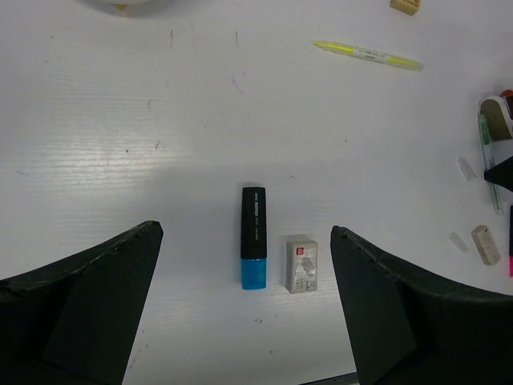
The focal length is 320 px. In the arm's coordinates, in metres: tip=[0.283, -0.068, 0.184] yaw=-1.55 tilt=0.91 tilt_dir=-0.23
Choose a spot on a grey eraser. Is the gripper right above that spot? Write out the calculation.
Grey eraser: pixel (486, 244)
Spot straight below the gripper: (198, 209)
Offset right in the image ≈ 0.381 m
Offset up in the image ≈ -0.051 m
Image right, in the arm's axes = (cos(yaw), sin(yaw)) = (cos(-1.55), sin(-1.55)) = (0.021, -1.000)
Image up, in the arm's axes = (-sin(yaw), cos(yaw)) = (1.000, 0.021)
Move = offset right * image right + offset up * image up = 0.381 * (0.021, -1.000) + (-0.051) * (1.000, 0.021) = (-0.043, -0.382) m
New position = tip + move = (0.283, -0.068) + (-0.043, -0.382) = (0.240, -0.450) m
Distance to move = sqrt((-0.043)^2 + (-0.382)^2) = 0.384 m
Lined up (within 0.02 m)? 0.384 >= 0.02, so no
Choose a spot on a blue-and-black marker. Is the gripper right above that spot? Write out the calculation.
Blue-and-black marker: pixel (253, 237)
Spot straight below the gripper: (198, 209)
Offset right in the image ≈ 0.053 m
Offset up in the image ≈ -0.027 m
Image right, in the arm's axes = (cos(yaw), sin(yaw)) = (cos(-1.55), sin(-1.55)) = (0.021, -1.000)
Image up, in the arm's axes = (-sin(yaw), cos(yaw)) = (1.000, 0.021)
Move = offset right * image right + offset up * image up = 0.053 * (0.021, -1.000) + (-0.027) * (1.000, 0.021) = (-0.026, -0.054) m
New position = tip + move = (0.283, -0.068) + (-0.026, -0.054) = (0.257, -0.122) m
Distance to move = sqrt((-0.026)^2 + (-0.054)^2) = 0.060 m
Lined up (within 0.02 m)? 0.060 >= 0.02, so no
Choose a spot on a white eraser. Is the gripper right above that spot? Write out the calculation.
White eraser: pixel (301, 264)
Spot straight below the gripper: (198, 209)
Offset right in the image ≈ 0.108 m
Offset up in the image ≈ -0.058 m
Image right, in the arm's axes = (cos(yaw), sin(yaw)) = (cos(-1.55), sin(-1.55)) = (0.021, -1.000)
Image up, in the arm's axes = (-sin(yaw), cos(yaw)) = (1.000, 0.021)
Move = offset right * image right + offset up * image up = 0.108 * (0.021, -1.000) + (-0.058) * (1.000, 0.021) = (-0.056, -0.109) m
New position = tip + move = (0.283, -0.068) + (-0.056, -0.109) = (0.227, -0.177) m
Distance to move = sqrt((-0.056)^2 + (-0.109)^2) = 0.123 m
Lined up (within 0.02 m)? 0.123 >= 0.02, so no
